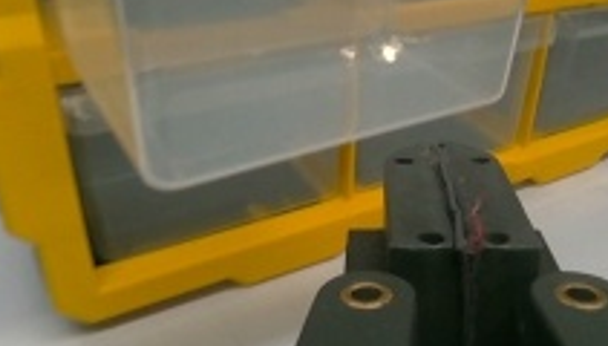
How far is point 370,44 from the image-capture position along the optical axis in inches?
6.61

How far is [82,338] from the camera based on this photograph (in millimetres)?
265

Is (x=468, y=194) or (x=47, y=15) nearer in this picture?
(x=468, y=194)

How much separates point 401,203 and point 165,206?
185mm

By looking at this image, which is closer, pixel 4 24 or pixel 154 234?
pixel 4 24

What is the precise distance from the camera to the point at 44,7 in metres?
0.205

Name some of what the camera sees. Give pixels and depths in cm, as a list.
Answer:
- drawer [315, 10]: 15.8 cm

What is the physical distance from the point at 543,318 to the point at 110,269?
0.223 meters

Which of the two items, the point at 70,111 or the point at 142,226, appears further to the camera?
the point at 142,226

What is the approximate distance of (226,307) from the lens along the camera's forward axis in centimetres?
28.0

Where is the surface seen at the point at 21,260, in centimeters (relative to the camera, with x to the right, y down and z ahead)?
(-13.0, 4.1, 30.7)

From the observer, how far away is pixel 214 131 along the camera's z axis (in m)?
0.154

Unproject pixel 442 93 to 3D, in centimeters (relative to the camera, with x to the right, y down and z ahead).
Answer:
(4.2, -2.4, 18.4)

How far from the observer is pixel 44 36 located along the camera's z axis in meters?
0.204

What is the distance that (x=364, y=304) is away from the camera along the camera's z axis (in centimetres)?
7.4

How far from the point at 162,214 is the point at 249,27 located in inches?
5.37

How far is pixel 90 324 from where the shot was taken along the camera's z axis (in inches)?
10.67

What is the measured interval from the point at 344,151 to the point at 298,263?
57 millimetres
